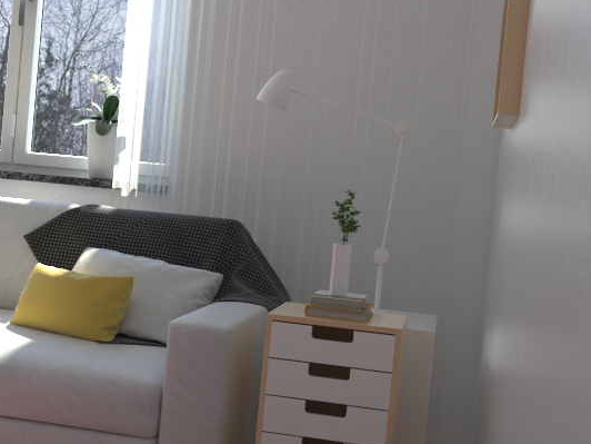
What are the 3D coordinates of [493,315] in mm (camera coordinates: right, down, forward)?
(545, 257, 2749)

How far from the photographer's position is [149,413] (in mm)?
2578

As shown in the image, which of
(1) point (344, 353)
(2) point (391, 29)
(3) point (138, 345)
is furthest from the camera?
(2) point (391, 29)

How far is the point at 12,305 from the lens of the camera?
3405 mm

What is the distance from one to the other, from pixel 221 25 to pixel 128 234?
0.85m

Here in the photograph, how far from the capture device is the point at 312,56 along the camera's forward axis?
11.6 feet

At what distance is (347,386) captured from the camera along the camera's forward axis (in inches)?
99.5

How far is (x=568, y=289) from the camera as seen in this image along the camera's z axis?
42.9 inches

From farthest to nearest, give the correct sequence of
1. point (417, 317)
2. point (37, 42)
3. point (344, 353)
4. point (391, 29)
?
point (37, 42)
point (391, 29)
point (417, 317)
point (344, 353)

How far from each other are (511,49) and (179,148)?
5.15 ft

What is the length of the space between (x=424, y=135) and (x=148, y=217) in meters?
1.01

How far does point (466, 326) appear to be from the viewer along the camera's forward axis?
3.57 metres

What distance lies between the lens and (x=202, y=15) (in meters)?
3.63

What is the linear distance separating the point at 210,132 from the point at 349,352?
135cm

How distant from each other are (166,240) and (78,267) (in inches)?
12.3

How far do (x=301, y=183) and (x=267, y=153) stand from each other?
0.58 ft

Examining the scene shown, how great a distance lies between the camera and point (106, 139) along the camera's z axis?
3.82 metres

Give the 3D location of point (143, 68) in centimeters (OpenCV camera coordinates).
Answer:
(-57, -58, 368)

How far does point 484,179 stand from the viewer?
140 inches

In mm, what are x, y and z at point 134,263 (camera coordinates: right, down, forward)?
(-519, 133, 3166)

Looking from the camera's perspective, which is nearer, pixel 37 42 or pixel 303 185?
pixel 303 185

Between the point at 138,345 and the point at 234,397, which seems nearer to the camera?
the point at 234,397

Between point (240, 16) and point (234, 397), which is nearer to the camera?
point (234, 397)
